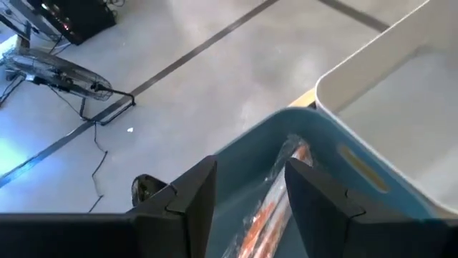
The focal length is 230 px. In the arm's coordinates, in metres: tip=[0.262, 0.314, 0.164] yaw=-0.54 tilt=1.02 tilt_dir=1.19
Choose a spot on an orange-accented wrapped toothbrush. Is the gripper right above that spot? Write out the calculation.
Orange-accented wrapped toothbrush: at (275, 193)
Spot straight below the gripper: (275, 232)
Offset right in the image ≈ 0.004 m
Offset up in the image ≈ 0.029 m
Image right, in the arm's axes = (cos(yaw), sin(yaw)) = (cos(-0.54), sin(-0.54)) = (0.858, -0.514)
Image up, in the arm's axes = (-sin(yaw), cos(yaw)) = (0.514, 0.858)
Move = offset right · image right + offset up · image up = 0.004 · (0.858, -0.514) + 0.029 · (0.514, 0.858) = (0.018, 0.023) m
New position = tip + move = (0.262, 0.314) + (0.018, 0.023) = (0.280, 0.337) m
Distance to move = √(0.018² + 0.023²) = 0.029 m
Lined up (within 0.02 m)? 0.029 ≥ 0.02, so no
